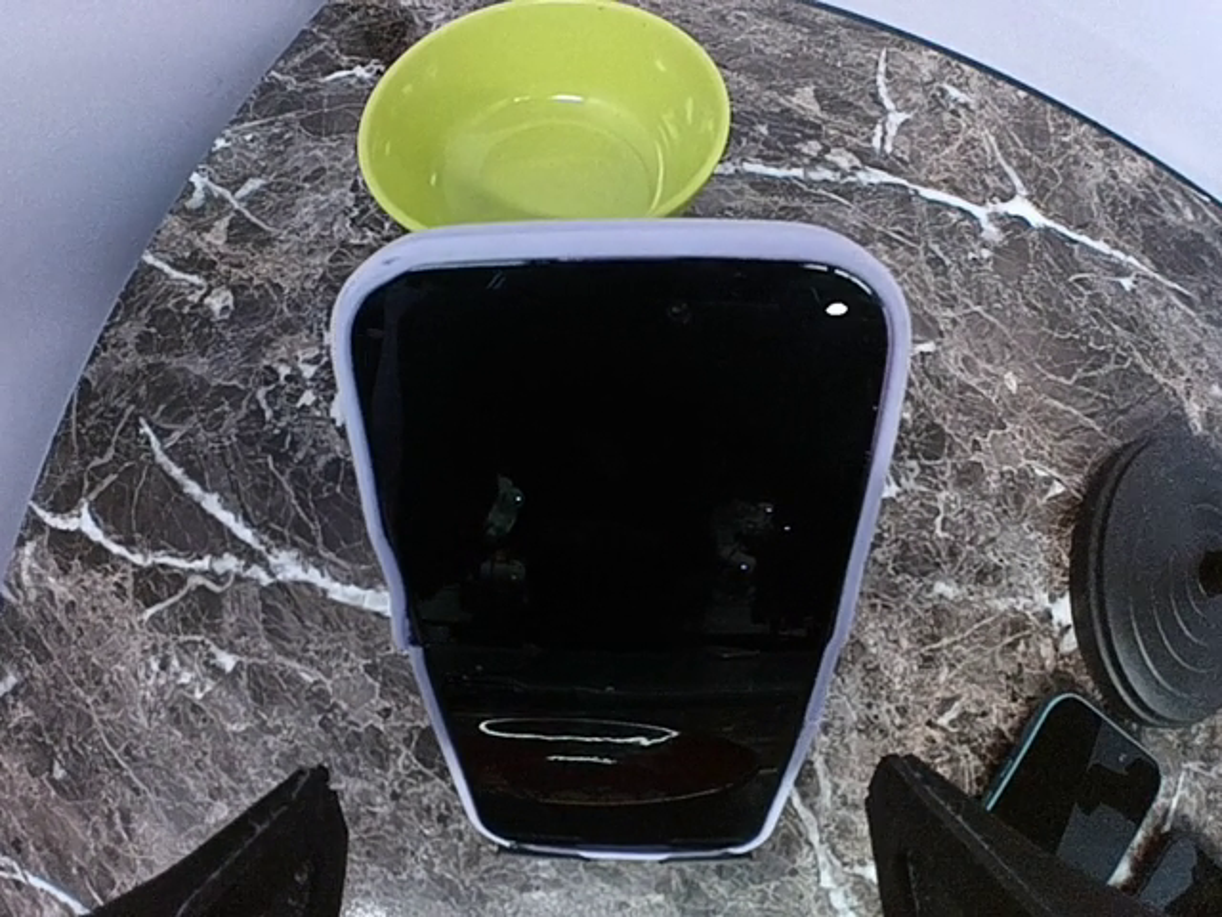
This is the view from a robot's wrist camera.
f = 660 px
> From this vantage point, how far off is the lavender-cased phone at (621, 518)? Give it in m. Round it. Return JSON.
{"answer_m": 0.09}
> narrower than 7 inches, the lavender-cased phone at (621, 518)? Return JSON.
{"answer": true}
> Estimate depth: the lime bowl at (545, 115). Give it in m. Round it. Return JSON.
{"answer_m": 0.22}
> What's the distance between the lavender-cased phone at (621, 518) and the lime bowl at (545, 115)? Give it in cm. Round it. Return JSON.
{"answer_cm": 19}
